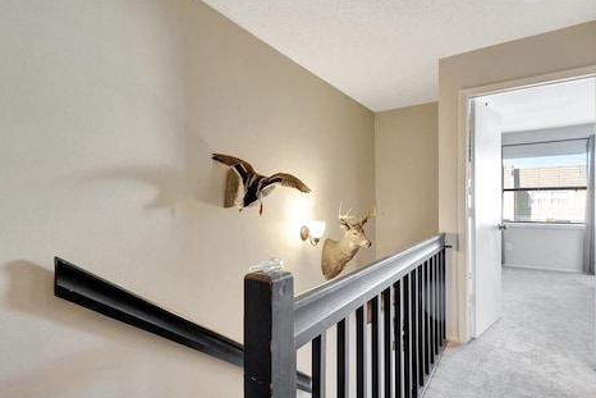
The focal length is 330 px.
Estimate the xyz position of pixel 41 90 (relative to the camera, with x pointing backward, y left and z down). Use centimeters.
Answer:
(-130, 105, -44)

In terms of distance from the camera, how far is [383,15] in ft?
7.31

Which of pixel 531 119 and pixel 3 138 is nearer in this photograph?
pixel 3 138

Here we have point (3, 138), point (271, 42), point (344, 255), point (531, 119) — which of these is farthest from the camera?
point (531, 119)

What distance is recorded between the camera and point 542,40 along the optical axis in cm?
251

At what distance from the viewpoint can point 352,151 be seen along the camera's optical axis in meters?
3.81

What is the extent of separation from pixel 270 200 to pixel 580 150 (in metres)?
5.58

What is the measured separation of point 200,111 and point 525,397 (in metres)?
2.48

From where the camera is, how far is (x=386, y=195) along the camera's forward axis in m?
4.25

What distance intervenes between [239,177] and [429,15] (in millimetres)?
1620

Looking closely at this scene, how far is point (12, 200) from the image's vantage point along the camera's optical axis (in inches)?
47.5

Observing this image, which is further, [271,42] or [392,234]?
[392,234]

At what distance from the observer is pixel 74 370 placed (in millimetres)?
1355

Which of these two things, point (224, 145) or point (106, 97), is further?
point (224, 145)

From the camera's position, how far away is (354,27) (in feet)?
7.74

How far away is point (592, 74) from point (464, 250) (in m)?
1.43

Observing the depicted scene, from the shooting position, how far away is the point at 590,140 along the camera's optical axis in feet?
17.7

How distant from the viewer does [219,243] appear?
210 centimetres

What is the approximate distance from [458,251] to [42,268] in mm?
2752

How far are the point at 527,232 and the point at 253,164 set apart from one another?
569 cm

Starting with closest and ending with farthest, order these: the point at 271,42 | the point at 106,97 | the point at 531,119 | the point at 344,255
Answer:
the point at 106,97
the point at 271,42
the point at 344,255
the point at 531,119

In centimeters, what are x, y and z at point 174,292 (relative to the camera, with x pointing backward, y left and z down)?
(-181, 70, 53)

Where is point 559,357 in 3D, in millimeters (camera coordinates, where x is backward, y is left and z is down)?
(-2438, -1830, 1122)
